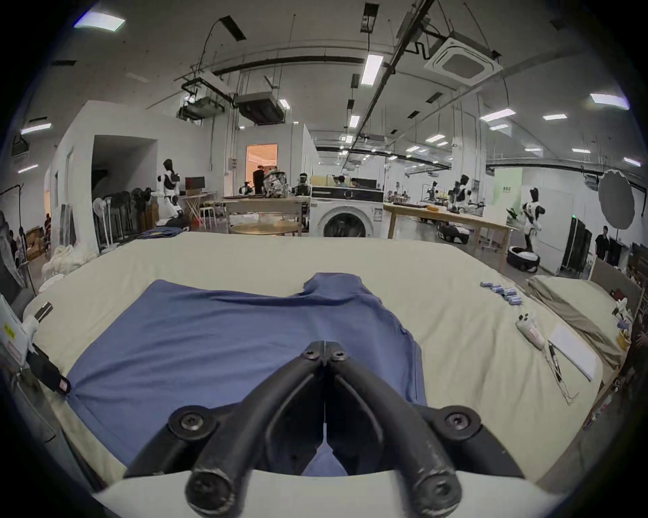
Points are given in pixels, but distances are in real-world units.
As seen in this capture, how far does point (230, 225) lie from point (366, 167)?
7.018 m

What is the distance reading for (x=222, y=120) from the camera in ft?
14.803

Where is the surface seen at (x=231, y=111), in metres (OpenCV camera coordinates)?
(-3.009, -4.808, 4.532)

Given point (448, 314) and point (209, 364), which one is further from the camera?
point (448, 314)

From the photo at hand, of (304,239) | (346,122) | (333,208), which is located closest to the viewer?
(304,239)

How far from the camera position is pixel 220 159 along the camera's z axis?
497.2 cm

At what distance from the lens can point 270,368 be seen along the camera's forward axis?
264 millimetres

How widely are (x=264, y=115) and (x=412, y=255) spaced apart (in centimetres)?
601.1

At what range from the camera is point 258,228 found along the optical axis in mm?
1818

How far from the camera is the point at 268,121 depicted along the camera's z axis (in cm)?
503.6

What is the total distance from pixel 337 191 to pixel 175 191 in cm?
350.9

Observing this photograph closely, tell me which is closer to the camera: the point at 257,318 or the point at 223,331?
the point at 223,331

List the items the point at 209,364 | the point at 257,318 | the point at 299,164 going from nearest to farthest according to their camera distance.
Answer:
the point at 209,364 < the point at 257,318 < the point at 299,164

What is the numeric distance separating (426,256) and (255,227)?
161.9 cm

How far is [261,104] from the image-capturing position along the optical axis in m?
3.920

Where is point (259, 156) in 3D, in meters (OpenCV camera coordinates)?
(-2.292, -3.615, 5.912)

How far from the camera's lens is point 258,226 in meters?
1.881

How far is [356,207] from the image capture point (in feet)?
4.762

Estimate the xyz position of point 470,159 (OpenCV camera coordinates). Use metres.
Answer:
(4.833, -3.309, 4.555)

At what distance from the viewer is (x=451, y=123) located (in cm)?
496.2

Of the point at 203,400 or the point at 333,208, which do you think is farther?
the point at 333,208

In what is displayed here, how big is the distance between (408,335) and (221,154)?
21.865 feet

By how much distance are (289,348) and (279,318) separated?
3.23 inches
